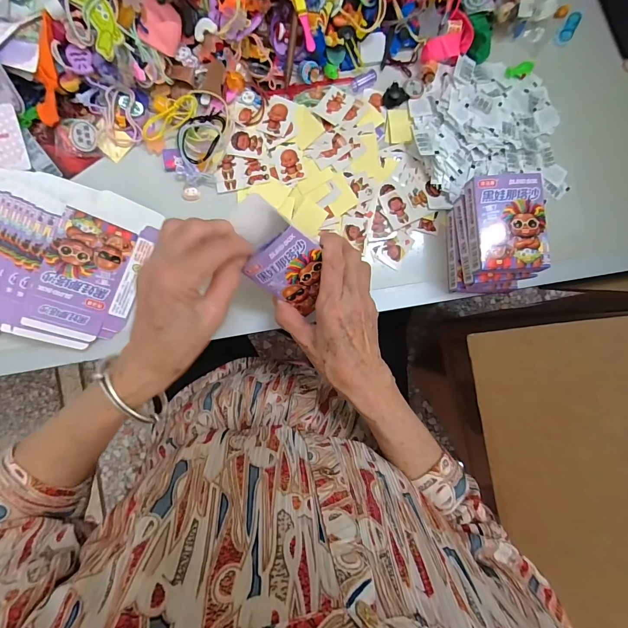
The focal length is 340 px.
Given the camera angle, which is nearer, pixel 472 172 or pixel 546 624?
pixel 546 624

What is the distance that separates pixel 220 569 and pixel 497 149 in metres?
0.452

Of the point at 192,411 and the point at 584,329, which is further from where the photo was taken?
the point at 192,411

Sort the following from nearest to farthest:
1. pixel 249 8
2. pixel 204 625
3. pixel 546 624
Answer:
pixel 204 625, pixel 546 624, pixel 249 8

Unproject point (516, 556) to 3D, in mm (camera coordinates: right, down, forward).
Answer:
(174, 209, 296)

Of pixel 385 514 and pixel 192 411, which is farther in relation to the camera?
pixel 192 411

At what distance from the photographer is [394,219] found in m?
0.379

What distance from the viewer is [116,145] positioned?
0.370m

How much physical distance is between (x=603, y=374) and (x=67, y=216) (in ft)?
1.743

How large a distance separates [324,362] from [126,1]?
0.381 m

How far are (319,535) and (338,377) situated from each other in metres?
0.121

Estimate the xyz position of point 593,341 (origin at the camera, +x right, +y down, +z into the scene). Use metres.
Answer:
(0.263, 0.026, 0.324)

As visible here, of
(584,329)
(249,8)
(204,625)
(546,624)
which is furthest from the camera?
(249,8)

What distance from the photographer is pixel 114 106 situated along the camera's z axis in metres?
0.358

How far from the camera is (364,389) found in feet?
0.993

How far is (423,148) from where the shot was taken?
370mm

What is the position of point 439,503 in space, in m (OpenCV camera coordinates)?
(0.116, 0.175, 0.317)

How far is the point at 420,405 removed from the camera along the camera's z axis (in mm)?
1032

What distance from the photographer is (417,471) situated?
32.4 centimetres

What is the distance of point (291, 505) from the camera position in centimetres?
23.0

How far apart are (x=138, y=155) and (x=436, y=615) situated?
46.7 centimetres

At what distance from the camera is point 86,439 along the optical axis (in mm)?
254

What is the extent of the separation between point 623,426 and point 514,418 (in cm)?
8.6
